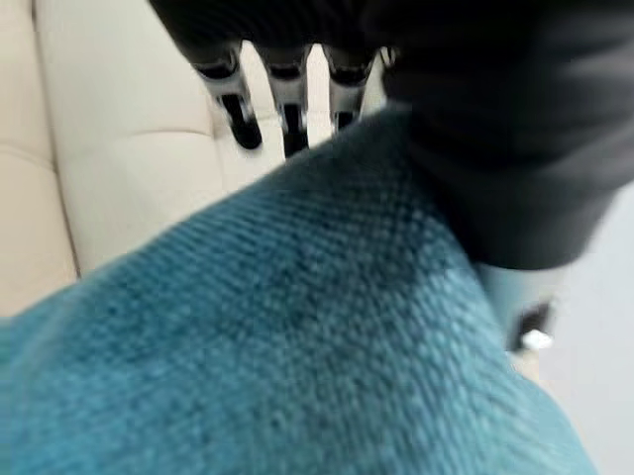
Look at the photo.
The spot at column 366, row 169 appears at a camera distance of 7.0 cm.
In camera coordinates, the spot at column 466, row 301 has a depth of 5.7 cm.
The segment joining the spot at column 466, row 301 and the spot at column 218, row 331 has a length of 5.0 cm.
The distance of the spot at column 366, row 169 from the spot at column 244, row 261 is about 3.5 cm.
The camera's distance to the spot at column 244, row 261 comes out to 7.0 cm.
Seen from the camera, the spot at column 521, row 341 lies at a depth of 8.0 cm.
